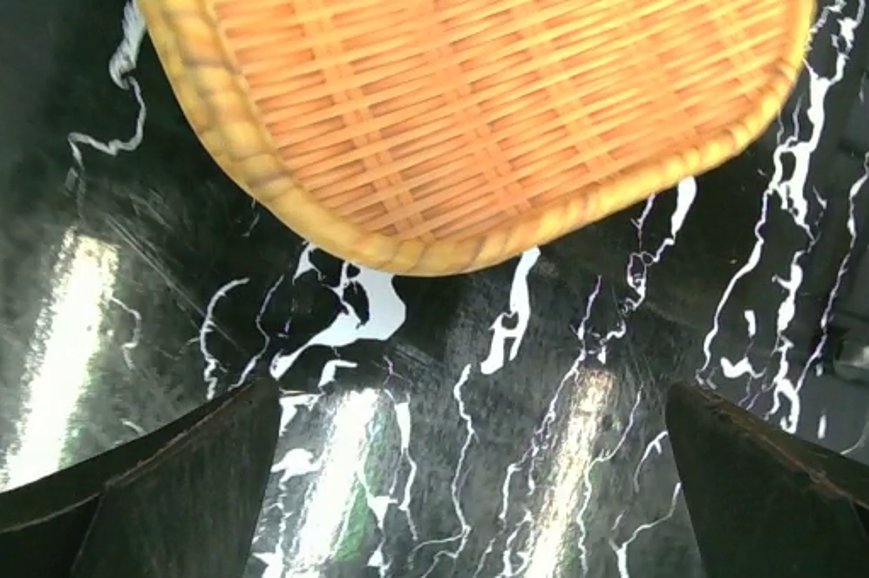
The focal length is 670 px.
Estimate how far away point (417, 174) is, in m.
0.19
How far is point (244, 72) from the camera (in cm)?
17.0
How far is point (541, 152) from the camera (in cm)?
20.5
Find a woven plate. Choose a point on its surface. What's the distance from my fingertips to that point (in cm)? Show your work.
Where the fingertips would meet: at (477, 398), depth ~ 14.9 cm
Woven plate: at (443, 84), depth ~ 19.8 cm
Ahead = object depth - fingertip depth = 19.8 - 14.9 = 4.9 cm
Right of the fingertips ~ -1.1 cm
Down from the fingertips ~ -8.8 cm
Distance = sqrt(ahead**2 + right**2 + down**2) = sqrt(4.9**2 + (-1.1)**2 + (-8.8)**2) = 10.1 cm
